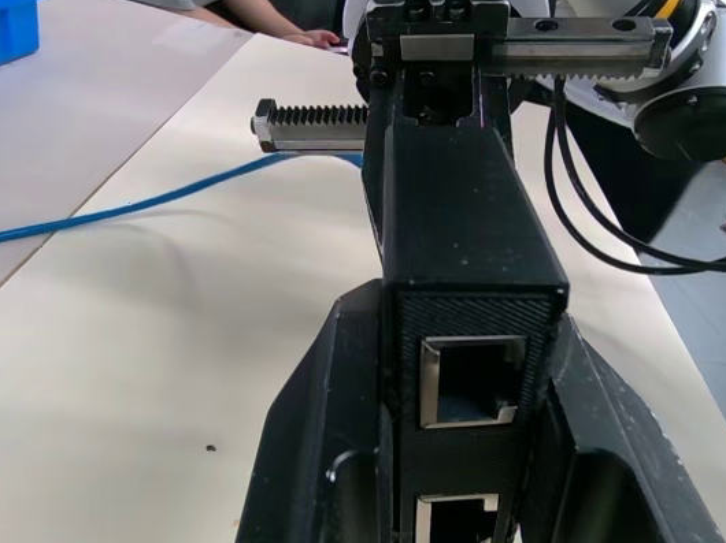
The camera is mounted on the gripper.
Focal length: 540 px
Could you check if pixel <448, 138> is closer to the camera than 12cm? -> yes
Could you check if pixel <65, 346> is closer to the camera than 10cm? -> no
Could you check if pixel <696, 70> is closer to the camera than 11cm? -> no
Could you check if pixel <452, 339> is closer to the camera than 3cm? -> no
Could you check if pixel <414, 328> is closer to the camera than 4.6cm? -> no
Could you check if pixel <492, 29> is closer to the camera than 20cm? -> yes
